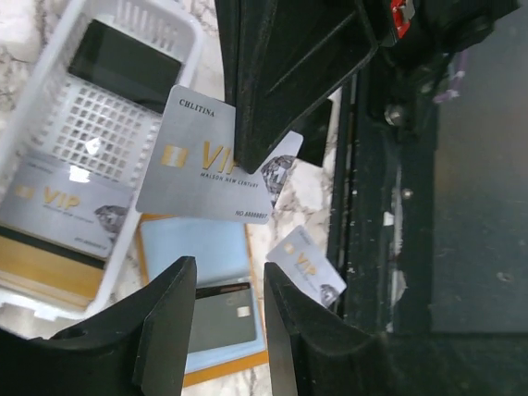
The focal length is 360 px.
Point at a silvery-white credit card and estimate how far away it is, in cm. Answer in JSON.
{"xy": [207, 171], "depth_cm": 16.3}
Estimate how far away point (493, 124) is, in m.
0.52
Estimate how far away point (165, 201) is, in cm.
15.5
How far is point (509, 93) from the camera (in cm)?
54.4
